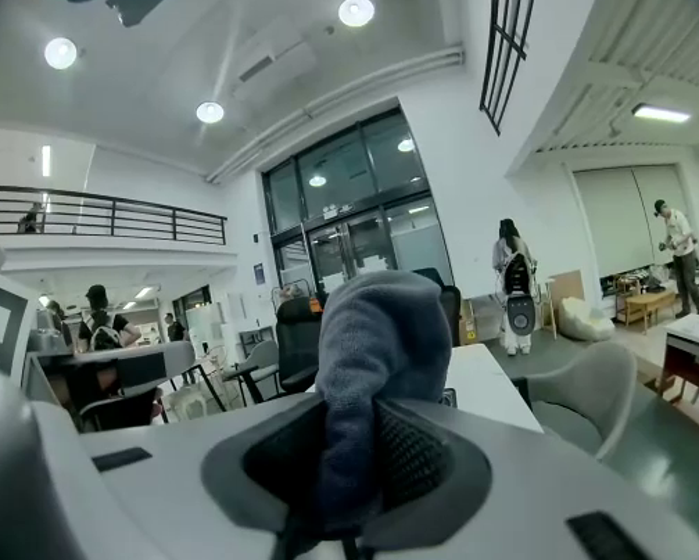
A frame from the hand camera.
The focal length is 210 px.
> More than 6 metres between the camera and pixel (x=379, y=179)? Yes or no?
No
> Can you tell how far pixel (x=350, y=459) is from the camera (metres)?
0.08 metres.
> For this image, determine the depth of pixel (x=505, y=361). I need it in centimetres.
Close to 193 centimetres.
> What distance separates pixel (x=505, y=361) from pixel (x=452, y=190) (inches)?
101 inches
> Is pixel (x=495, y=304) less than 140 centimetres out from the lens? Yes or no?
No
